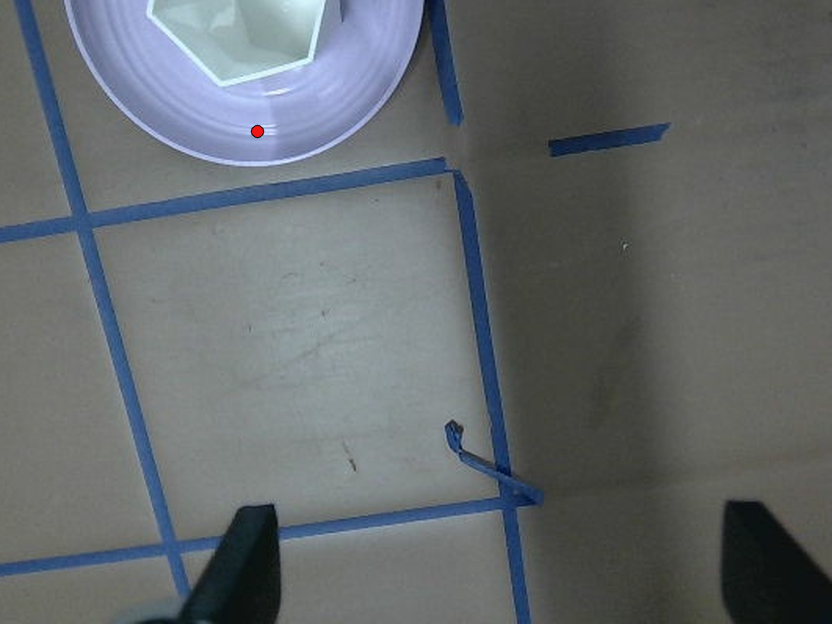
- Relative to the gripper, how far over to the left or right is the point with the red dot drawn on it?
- 126 mm left
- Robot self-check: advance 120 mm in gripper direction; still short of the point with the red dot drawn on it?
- Yes
